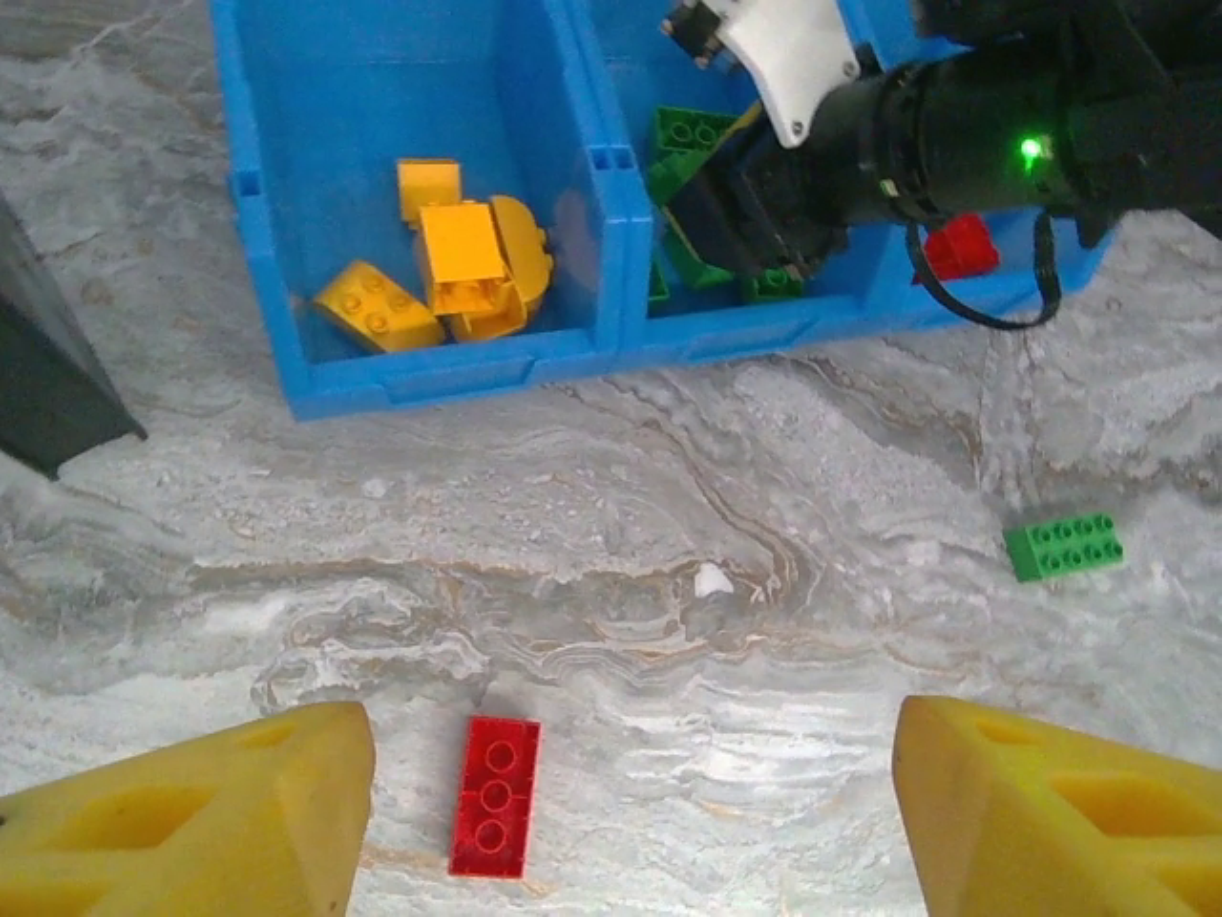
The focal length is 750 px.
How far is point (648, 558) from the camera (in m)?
0.395
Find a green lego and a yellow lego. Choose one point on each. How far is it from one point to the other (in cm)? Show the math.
Green lego: at (1066, 545), depth ≈ 43.7 cm
Yellow lego: at (367, 304), depth ≈ 37.5 cm
Difference across the image ≈ 41.0 cm
Depth difference = 43.7 − 37.5 = 6.2 cm
Straight-line distance = √(difference across the image² + depth difference²) = √(41.0² + 6.2²) = 41.5 cm
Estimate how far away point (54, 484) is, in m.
0.337
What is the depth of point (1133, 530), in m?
0.477
